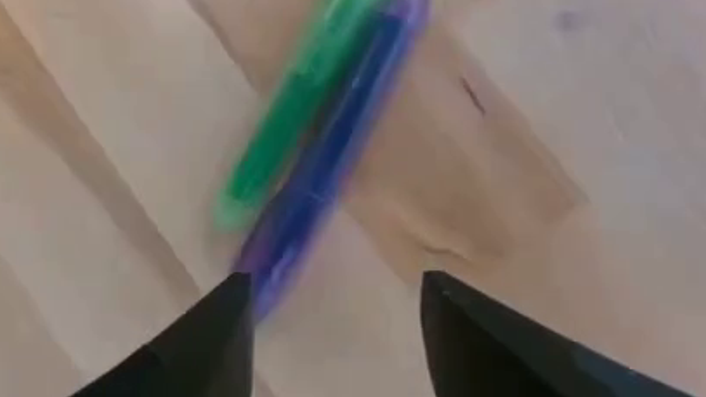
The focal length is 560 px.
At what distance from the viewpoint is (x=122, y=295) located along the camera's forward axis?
0.151 metres

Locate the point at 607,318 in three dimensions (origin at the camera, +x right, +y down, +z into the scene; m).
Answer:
(0.055, 0.026, 0.128)

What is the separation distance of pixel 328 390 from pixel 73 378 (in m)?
0.077

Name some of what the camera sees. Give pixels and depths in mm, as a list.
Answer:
- purple marker (332, 141): 132 mm
- green marker (323, 65): 132 mm

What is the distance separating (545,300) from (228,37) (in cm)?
9.8

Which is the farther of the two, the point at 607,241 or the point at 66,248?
the point at 66,248

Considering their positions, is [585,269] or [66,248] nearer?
[585,269]

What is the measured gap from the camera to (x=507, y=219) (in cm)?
13.0

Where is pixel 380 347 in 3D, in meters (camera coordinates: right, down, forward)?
(0.006, 0.036, 0.138)

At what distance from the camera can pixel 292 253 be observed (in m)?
0.137

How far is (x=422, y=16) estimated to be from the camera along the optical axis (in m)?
0.131

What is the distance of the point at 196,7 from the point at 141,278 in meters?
0.073

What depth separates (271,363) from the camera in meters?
0.143

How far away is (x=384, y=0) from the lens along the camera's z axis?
129 millimetres

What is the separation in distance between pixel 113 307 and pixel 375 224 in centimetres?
7.8

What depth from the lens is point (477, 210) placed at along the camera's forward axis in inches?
5.17

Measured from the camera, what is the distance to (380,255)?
13.6cm

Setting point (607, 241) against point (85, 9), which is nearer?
point (607, 241)
